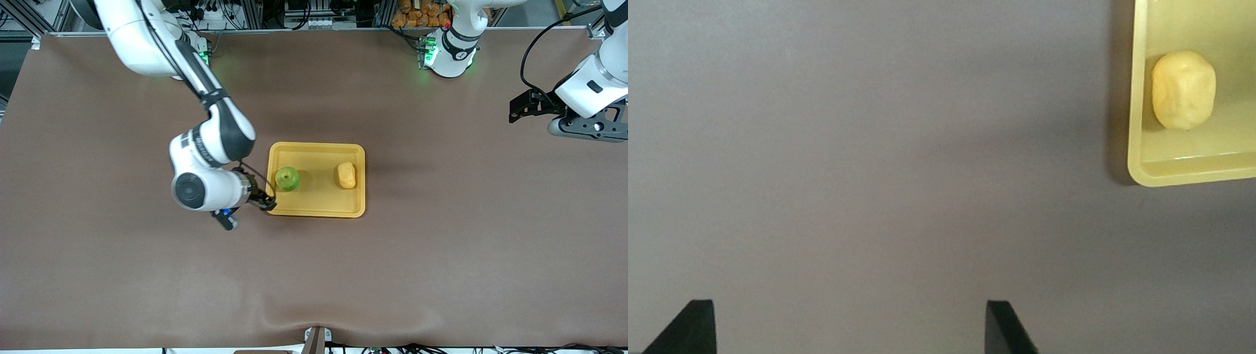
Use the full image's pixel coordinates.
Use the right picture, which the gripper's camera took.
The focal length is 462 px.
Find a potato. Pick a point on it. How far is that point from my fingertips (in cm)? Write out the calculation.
Where the fingertips would meet: pixel (851, 331), depth ~ 16.4 cm
Potato: pixel (1184, 88), depth ~ 50.9 cm
Ahead = object depth - fingertip depth = 50.9 - 16.4 = 34.5 cm
Right of the fingertips ~ 35.0 cm
Down from the fingertips ~ -13.9 cm
Straight-line distance = sqrt(ahead**2 + right**2 + down**2) = sqrt(34.5**2 + 35.0**2 + (-13.9)**2) = 51.1 cm
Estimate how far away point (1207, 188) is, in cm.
58.4
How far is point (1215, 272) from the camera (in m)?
0.613
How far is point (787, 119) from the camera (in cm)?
55.9
